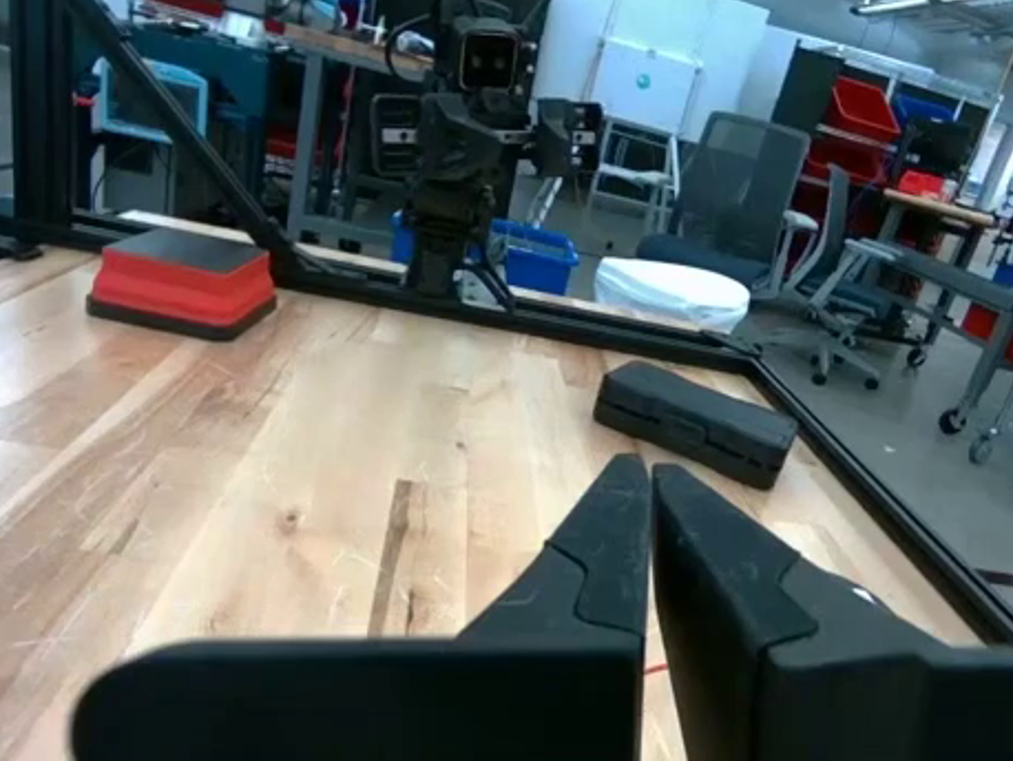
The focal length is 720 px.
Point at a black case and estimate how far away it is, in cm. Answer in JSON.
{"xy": [704, 425], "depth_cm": 56.5}
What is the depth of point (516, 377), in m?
0.64
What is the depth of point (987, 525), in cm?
252.7
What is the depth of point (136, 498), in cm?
36.5
